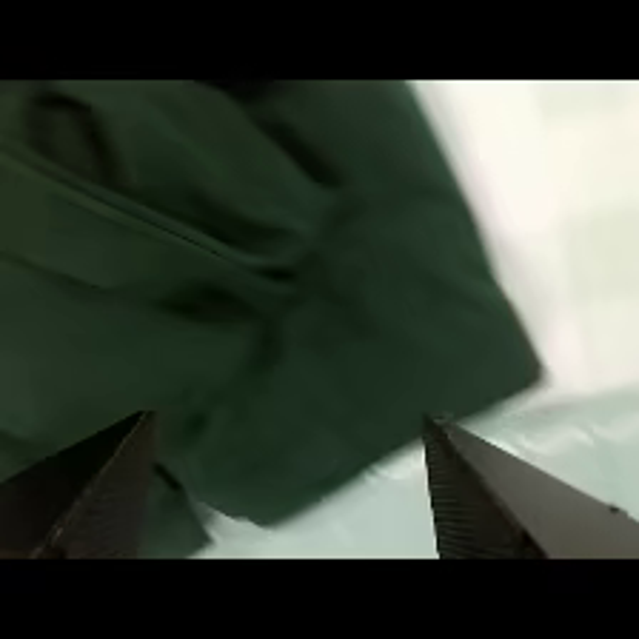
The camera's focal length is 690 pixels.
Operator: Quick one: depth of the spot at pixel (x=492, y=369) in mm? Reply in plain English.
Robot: I'd estimate 313 mm.
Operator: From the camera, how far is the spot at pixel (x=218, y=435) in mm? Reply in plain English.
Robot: 320 mm, roughly.
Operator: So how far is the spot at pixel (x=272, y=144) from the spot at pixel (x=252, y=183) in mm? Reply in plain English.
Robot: It's about 19 mm.
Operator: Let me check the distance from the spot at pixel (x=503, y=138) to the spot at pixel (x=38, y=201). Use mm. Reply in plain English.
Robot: The distance is about 205 mm.
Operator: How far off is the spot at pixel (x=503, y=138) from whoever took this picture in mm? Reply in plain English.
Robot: Estimated at 298 mm.
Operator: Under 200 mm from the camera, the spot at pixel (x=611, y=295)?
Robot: No.
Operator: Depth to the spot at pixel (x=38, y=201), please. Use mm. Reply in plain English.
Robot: 301 mm.
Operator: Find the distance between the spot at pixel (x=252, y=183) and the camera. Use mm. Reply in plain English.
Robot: Around 299 mm.
